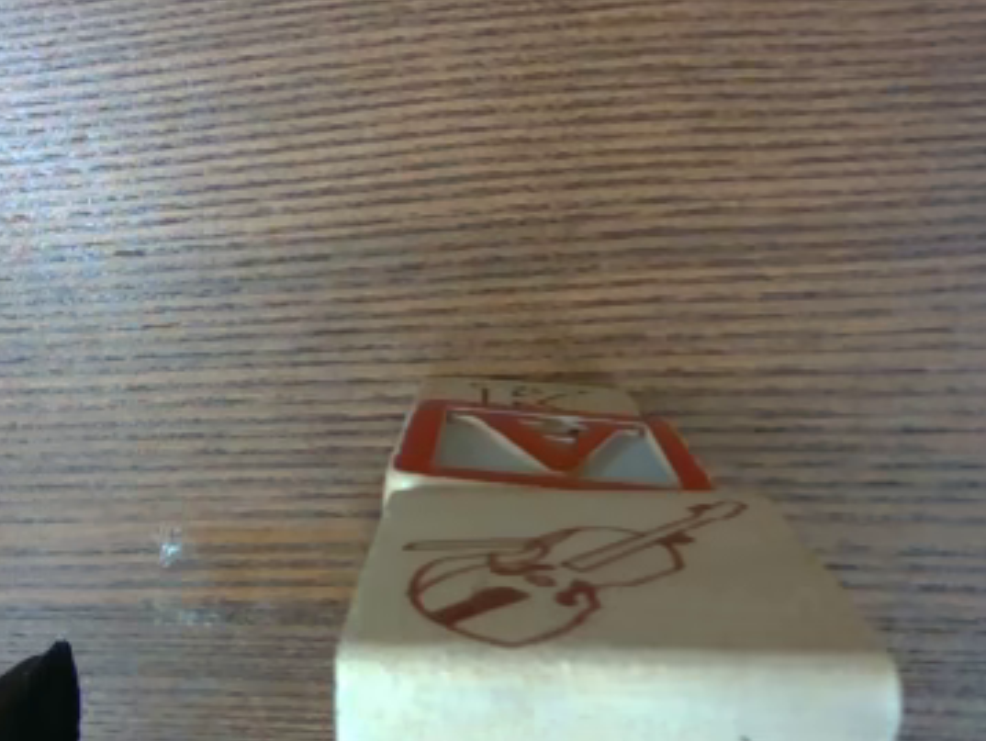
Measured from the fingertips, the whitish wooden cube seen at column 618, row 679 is 2in away.
